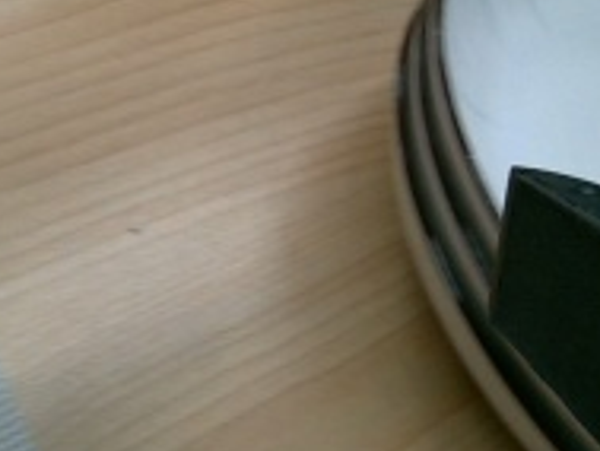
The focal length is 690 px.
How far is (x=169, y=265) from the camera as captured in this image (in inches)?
5.82

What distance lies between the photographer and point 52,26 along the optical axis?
0.17m

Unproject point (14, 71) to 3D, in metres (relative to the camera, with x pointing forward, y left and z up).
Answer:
(0.157, 0.070, 0.038)

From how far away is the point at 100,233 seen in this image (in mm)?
145

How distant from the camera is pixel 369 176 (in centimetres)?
18.1

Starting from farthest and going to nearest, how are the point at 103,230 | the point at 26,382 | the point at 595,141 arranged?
the point at 595,141 → the point at 103,230 → the point at 26,382

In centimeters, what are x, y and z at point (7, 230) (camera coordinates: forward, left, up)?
(13.7, 6.1, -0.1)

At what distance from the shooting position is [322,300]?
158 mm

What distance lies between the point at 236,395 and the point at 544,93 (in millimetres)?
111

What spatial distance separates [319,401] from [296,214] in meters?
0.04

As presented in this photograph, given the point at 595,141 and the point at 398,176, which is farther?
the point at 595,141

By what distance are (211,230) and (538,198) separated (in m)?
0.08

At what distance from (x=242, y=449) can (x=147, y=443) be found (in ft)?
0.06

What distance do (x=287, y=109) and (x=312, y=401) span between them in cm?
7.6

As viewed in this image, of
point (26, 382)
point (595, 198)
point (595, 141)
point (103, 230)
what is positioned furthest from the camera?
point (595, 141)

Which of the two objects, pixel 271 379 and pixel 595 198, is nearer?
pixel 595 198

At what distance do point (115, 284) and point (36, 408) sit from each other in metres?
0.03

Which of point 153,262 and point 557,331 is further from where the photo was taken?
point 153,262

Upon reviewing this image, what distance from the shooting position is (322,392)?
0.15 meters

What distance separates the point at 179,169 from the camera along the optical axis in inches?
6.33

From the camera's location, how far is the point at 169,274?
0.15m

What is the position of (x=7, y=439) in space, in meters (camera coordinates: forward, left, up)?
(0.118, 0.052, -0.039)

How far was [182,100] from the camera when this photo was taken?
172mm
